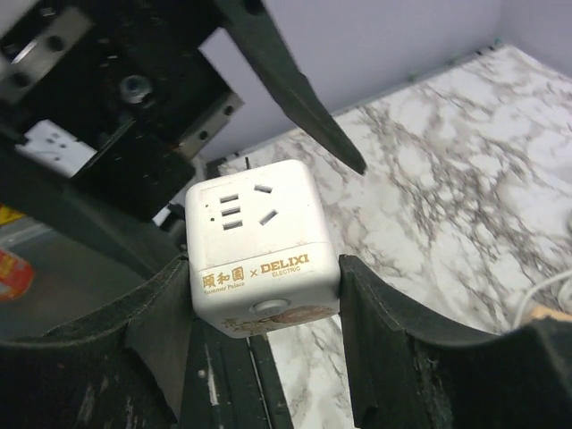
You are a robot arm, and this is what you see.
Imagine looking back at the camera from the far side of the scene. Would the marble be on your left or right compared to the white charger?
Left.

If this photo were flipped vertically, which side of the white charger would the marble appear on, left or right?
Right.

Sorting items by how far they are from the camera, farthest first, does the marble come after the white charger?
No.

